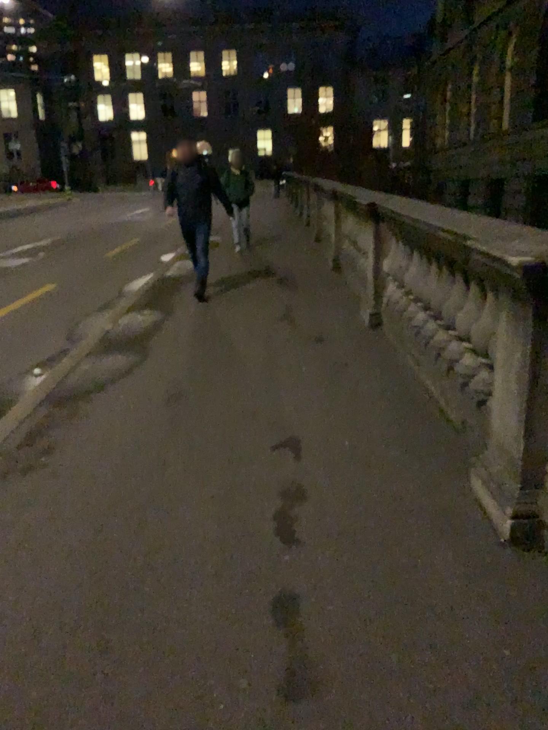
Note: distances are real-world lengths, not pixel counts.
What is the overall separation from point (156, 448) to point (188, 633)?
147 centimetres

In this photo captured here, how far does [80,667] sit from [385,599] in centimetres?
99

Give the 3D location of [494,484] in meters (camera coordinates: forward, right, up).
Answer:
(2.32, 0.84, -0.48)

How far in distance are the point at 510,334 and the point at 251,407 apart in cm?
189

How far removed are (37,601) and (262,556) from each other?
0.83m

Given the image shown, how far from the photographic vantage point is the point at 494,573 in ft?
6.96

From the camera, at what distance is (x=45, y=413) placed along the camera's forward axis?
3973mm

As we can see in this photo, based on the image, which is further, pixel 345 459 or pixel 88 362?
pixel 88 362

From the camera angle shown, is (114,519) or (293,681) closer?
(293,681)

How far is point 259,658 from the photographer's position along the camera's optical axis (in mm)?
1853

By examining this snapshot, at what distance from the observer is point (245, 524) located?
2572 millimetres

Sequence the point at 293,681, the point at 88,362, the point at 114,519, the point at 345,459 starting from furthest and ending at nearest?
the point at 88,362, the point at 345,459, the point at 114,519, the point at 293,681

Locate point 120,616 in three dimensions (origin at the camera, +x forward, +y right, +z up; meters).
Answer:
(2.09, -0.52, -0.88)

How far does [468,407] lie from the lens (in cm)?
317

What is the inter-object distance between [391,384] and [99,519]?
2.05m

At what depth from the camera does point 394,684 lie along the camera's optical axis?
5.65ft

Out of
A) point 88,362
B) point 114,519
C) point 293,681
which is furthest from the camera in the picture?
point 88,362

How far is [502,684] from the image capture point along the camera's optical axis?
1.69m

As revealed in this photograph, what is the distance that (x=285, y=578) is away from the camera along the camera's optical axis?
7.23 feet

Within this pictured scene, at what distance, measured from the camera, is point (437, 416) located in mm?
3389

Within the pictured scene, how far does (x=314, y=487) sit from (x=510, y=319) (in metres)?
1.15

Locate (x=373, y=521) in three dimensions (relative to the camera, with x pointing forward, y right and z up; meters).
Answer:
(2.49, 0.41, -0.67)

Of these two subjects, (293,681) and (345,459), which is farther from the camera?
(345,459)
